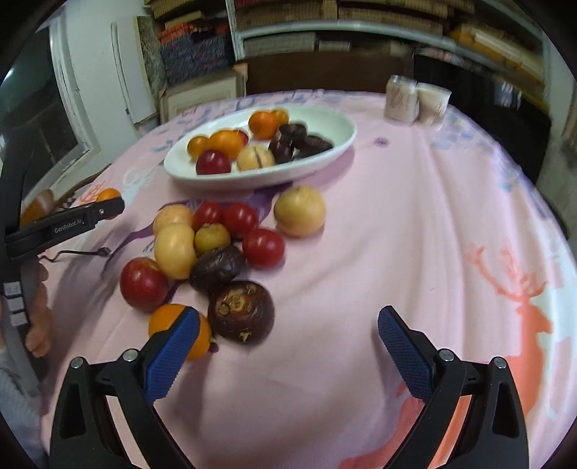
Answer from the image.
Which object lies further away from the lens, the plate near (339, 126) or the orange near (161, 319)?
plate

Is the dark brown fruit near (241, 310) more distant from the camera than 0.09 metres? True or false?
True.

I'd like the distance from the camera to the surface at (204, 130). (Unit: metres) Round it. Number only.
0.31

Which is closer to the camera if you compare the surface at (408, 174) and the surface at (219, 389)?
surface at (219, 389)

